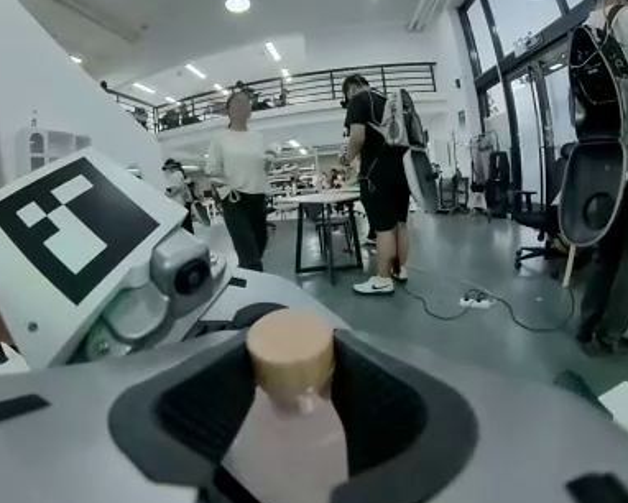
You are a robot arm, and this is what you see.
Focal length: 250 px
Quick one: depth of pixel [494, 242]? [centimetres] A rough figure will do. Write numbers in words.
two hundred ninety-three centimetres
I'd like the distance from the camera to pixel [339, 51]. [centimetres] A rough figure will do. Write numbers in words.
five hundred fourteen centimetres
Farther one, pixel [500, 119] or pixel [332, 56]?
pixel [332, 56]
How far away from the viewer does pixel [489, 48] sit? [centimetres] A rough figure will do. Write numbers in words.
three hundred thirty-seven centimetres
Can you tell me whether pixel [296, 281] or pixel [403, 293] is closer to the camera?
pixel [403, 293]
What is the direct line distance between pixel [403, 293] and pixel [332, 56]? [centimetres] A rough figure will do. Write numbers in words.
six hundred nineteen centimetres
